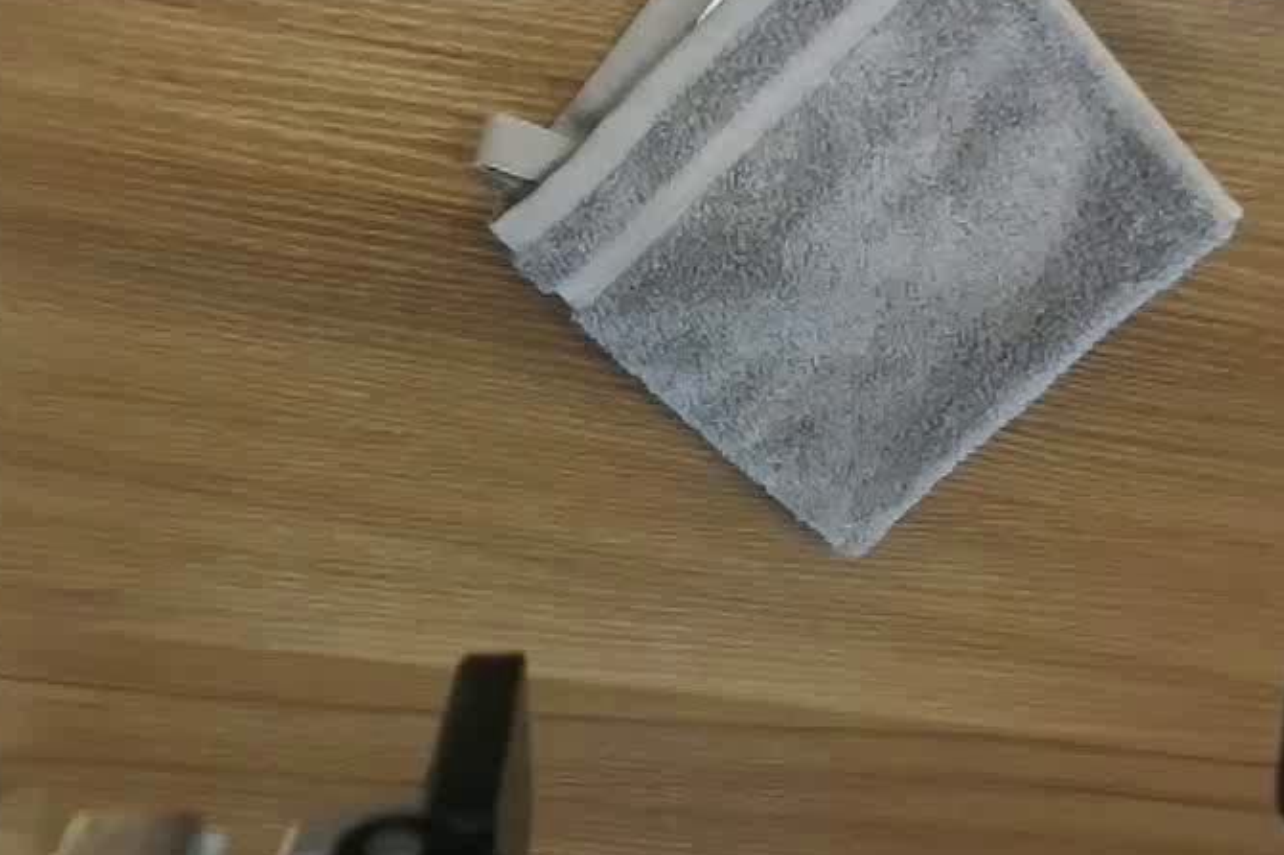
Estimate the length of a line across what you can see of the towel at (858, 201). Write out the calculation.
True size: about 16.8 cm
Edges: (644, 386), (1076, 13)
Size in the image = sqrt((1076 - 644)^2 + (386 - 13)^2) = 571 px
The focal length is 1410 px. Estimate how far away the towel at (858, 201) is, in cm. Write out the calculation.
Distance = focal length * true size / size in the image = 1410 * 16.8 / 571 = 41.5 cm
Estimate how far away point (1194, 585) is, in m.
0.512
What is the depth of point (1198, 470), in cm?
49.1
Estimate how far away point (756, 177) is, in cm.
42.7
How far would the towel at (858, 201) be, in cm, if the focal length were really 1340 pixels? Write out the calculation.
Distance = focal length * true size / size in the image = 1340 * 16.8 / 571 = 39.4 cm
